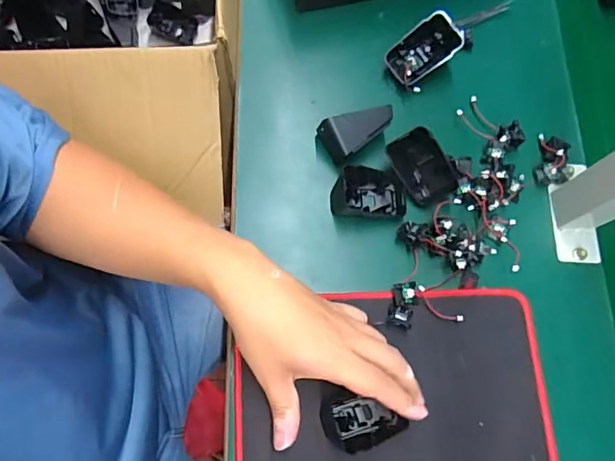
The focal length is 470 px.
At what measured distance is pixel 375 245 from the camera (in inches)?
18.30

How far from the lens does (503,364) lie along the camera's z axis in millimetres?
434

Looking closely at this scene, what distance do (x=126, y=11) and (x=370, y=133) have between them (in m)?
0.422

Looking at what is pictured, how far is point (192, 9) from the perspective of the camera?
0.689 metres

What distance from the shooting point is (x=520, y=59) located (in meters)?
0.543

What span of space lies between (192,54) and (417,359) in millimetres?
343

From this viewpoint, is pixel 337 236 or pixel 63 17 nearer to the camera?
pixel 337 236

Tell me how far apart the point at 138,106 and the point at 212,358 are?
32.8cm

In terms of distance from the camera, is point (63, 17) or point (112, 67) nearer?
point (112, 67)

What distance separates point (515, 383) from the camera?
42.9 cm

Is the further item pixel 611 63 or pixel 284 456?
pixel 611 63

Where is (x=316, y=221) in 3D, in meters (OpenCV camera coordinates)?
(0.008, -0.008, 0.466)

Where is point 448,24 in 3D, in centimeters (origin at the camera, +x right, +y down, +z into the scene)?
(13.8, -20.5, 49.4)

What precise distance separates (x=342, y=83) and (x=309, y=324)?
0.285 meters

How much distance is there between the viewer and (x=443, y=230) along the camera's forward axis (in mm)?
452

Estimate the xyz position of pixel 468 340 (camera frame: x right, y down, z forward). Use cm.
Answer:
(14.2, 9.9, 43.5)

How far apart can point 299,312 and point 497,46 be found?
387 mm

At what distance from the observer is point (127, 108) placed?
0.443 metres

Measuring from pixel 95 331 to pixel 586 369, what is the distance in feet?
1.458

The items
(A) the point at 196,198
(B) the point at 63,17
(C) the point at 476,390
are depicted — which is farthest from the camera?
(B) the point at 63,17

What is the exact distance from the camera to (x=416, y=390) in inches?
15.19

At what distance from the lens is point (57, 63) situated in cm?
42.2

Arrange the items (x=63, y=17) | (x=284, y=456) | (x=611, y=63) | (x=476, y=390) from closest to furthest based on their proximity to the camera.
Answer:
(x=284, y=456)
(x=476, y=390)
(x=63, y=17)
(x=611, y=63)
